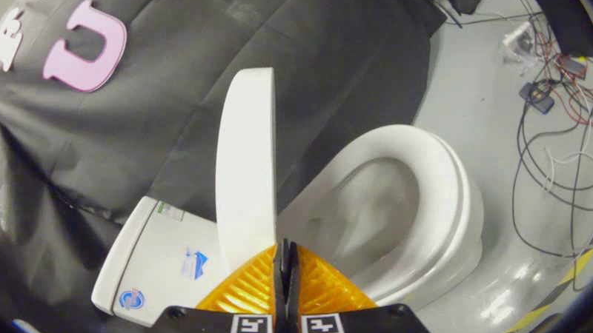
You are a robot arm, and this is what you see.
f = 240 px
Q1. For the log: distance between the surface at (205, 288) and the grey floor at (477, 78) in cm? Roughly is fine.
A1. 96

Q2. For the log: distance between the white tank at (147, 263) and the surface at (127, 79) in cm? Roughly is fine.
A2. 54

Q3. For the log: distance between the surface at (299, 114) and the surface at (264, 244) in cm? Roughly is fine.
A3. 58

Q4. For the log: distance between the surface at (448, 32) and the surface at (132, 260) in cm? Roughly is fine.
A4. 140

Q5. Judging by depth only, is the surface at (132, 260) nearer to the viewer than the grey floor at (477, 78)? Write 1 for yes and 0 for no.
A5. 1

Q6. Measured from the camera, is the surface at (264, 244) farther than the surface at (127, 79)? Write 1 for yes and 0 for no.
A6. 0

